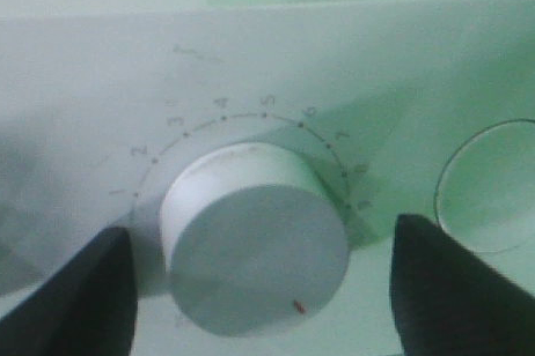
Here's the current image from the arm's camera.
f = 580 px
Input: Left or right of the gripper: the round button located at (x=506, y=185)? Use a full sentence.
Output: Aligning the TCP with the round button located at (x=506, y=185) requires a shift to the right.
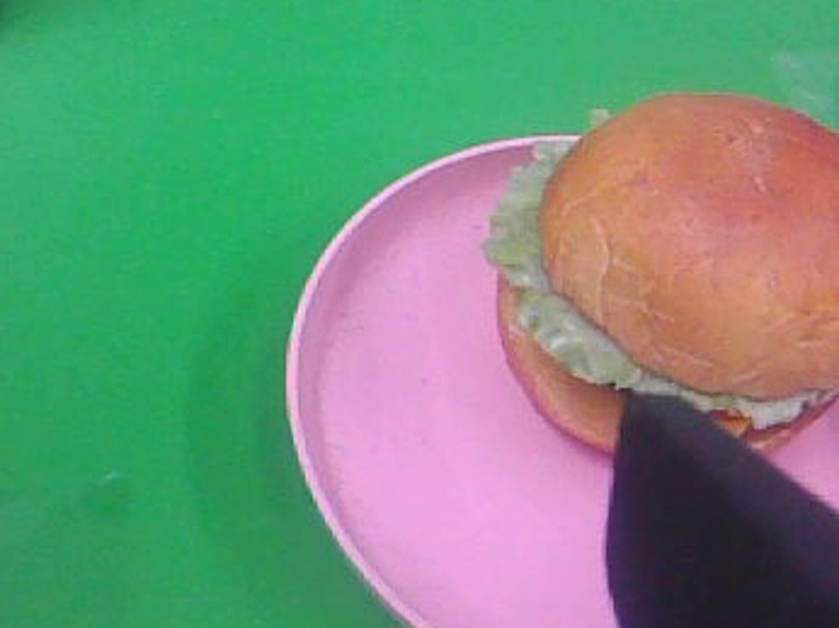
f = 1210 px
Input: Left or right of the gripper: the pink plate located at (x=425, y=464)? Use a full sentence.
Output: Aligning the TCP with the pink plate located at (x=425, y=464) requires a shift to the right.
